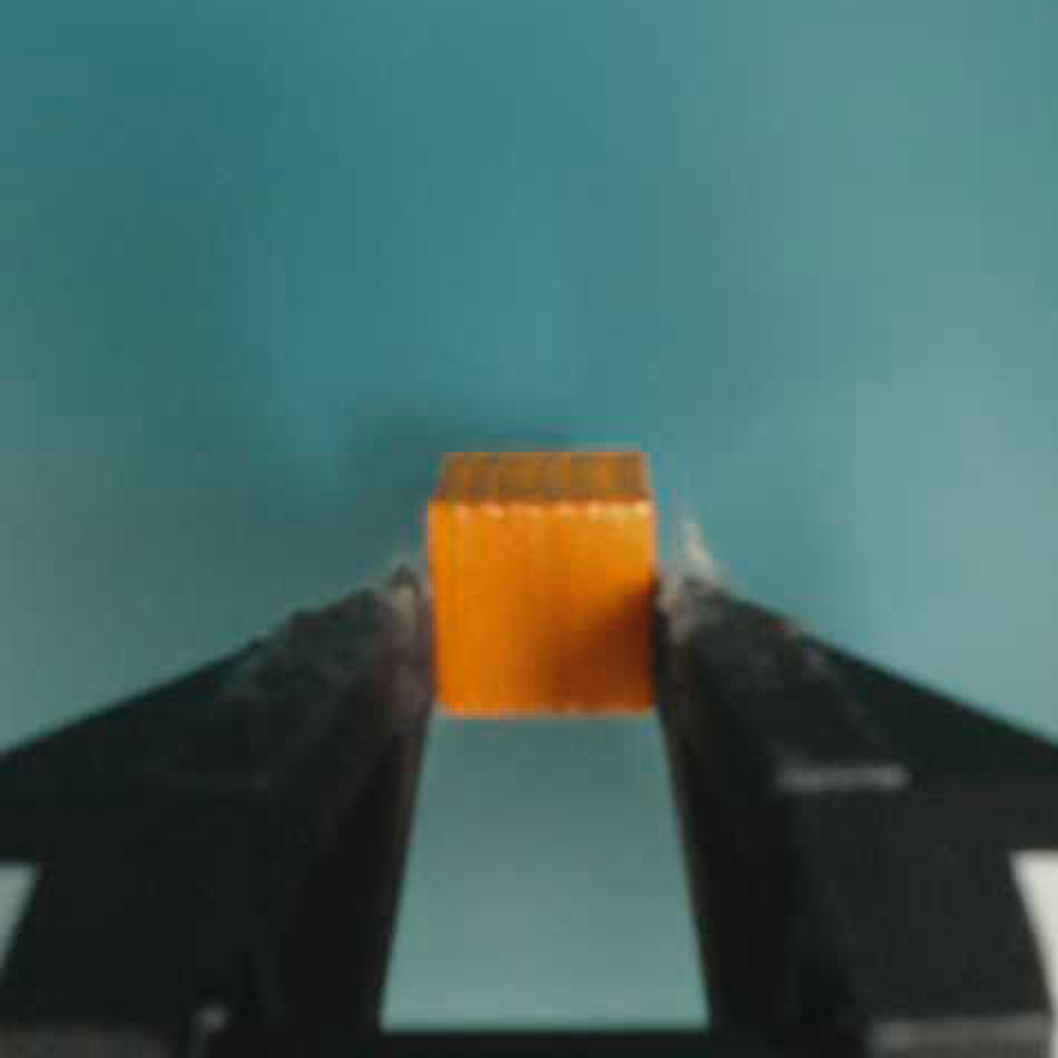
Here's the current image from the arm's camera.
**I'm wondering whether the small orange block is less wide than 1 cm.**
No.

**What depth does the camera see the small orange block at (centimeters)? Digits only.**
15.1

